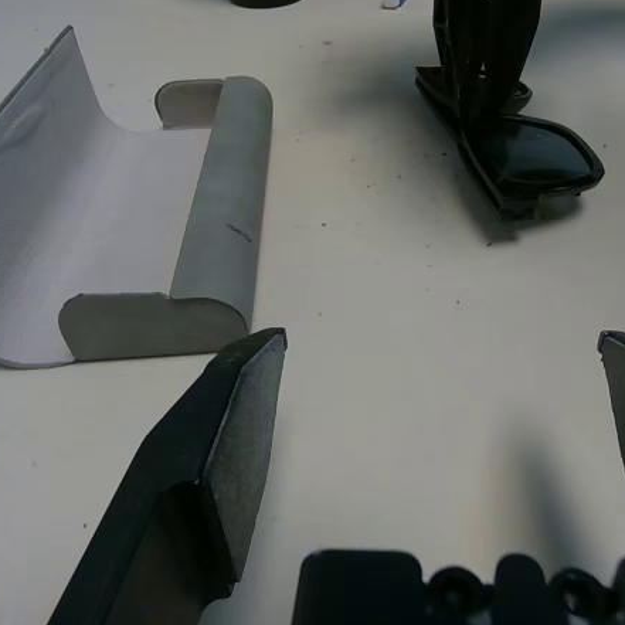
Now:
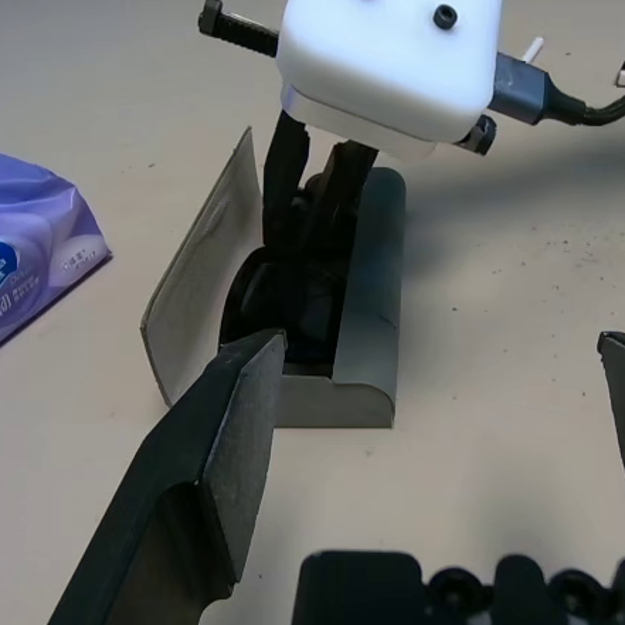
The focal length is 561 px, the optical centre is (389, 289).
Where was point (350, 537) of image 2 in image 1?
hidden
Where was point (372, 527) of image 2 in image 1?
hidden
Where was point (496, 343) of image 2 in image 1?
[368, 257]
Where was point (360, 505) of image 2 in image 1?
hidden
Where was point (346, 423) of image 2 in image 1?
[193, 348]
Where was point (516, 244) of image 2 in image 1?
[392, 157]
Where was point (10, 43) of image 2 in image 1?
out of view
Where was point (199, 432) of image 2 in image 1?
on the gripper
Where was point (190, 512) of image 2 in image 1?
on the gripper
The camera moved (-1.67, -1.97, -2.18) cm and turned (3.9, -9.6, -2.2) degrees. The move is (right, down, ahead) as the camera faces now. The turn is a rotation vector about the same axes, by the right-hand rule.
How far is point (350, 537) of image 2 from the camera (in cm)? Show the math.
In image 1: hidden, so can't triangulate
Depth by eye ≈ 17.2 cm
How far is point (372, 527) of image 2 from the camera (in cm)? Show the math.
In image 1: hidden, so can't triangulate
Depth by eye ≈ 17.4 cm
